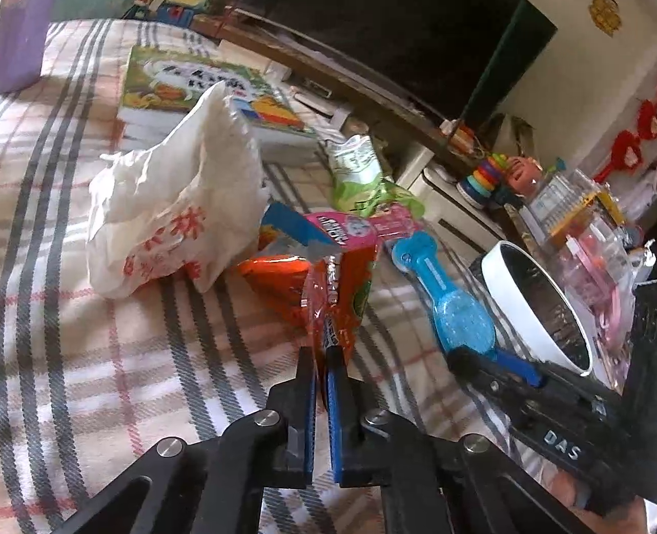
### The surface at [457, 90] vs the surface at [106, 428]: is the first one nearer the camera?
no

### Report the depth value at the surface at [245, 336]. [m] Round it. Answer in a sentence.
That's 0.13 m.

### Which of the two, the surface at [103, 224] or the surface at [502, 446], is further from the camera? Answer in a sentence.
I'd go with the surface at [502, 446].

### Estimate the distance between the camera and the surface at [95, 201]. [m] Round it. Tell me briefly.
0.09 m, roughly.

### I'd like the distance from the camera to the surface at [291, 513]. [m] Round it. Tell me briefly.
0.09 m, roughly.

